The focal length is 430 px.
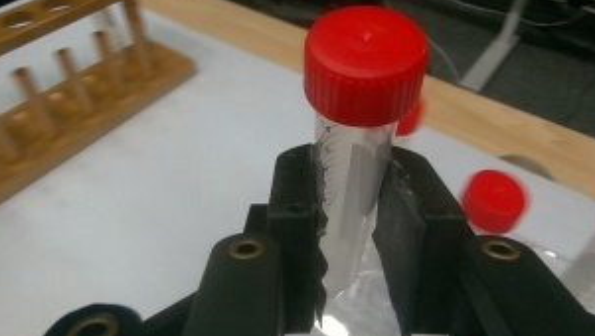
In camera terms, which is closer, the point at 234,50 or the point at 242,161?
the point at 242,161

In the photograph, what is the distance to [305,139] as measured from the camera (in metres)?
0.344

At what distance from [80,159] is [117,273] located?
109 mm

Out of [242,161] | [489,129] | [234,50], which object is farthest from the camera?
[234,50]

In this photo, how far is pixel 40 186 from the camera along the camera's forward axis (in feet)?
1.006

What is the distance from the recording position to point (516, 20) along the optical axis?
1463 mm

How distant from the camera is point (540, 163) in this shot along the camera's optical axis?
0.355 m

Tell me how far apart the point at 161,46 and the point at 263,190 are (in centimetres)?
19.1

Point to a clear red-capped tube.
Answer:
[360, 135]

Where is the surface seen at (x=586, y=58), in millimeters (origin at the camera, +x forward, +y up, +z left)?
(1527, 400, -1052)

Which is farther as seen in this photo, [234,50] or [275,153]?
[234,50]

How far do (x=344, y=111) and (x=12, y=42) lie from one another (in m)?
0.305

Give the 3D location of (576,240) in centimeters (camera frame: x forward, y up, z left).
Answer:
(28.1, -4.8, -18.5)

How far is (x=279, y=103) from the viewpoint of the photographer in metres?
0.372

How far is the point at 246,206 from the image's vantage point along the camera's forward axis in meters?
0.298

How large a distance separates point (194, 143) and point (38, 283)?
0.140 metres

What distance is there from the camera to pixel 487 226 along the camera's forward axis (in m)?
0.143

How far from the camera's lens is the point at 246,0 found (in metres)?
1.534
